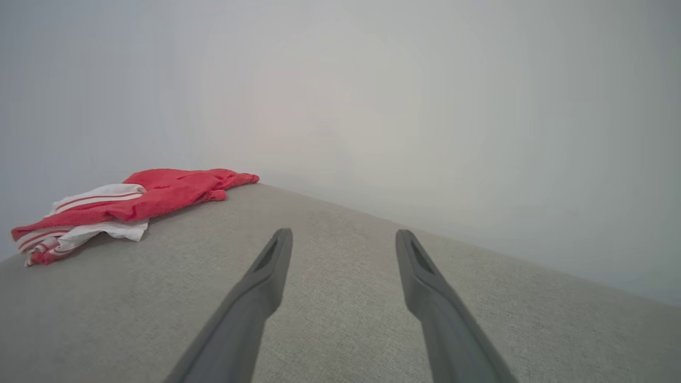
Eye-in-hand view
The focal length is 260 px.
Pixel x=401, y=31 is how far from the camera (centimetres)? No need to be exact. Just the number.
42
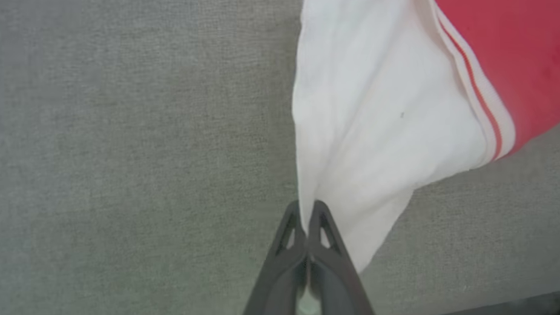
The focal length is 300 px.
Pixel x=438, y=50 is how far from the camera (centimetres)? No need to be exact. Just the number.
14
